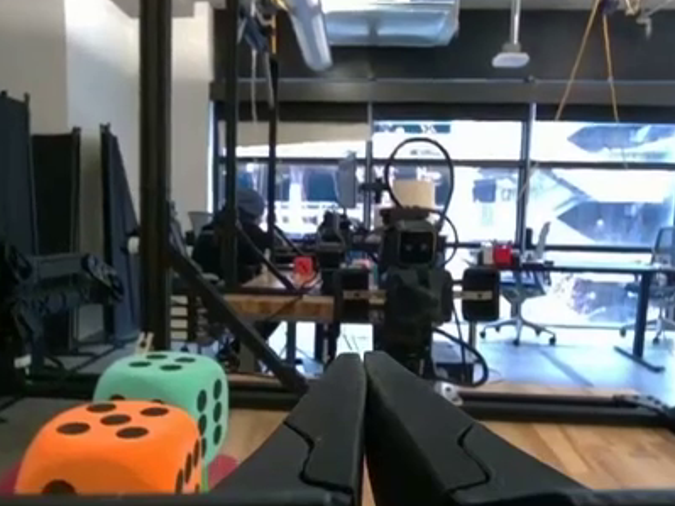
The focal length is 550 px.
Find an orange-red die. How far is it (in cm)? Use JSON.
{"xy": [114, 447], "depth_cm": 27.1}
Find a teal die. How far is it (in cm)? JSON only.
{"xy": [175, 378], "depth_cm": 39.7}
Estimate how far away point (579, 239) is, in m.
4.67
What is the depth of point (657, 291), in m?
4.49
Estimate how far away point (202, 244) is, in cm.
233.7
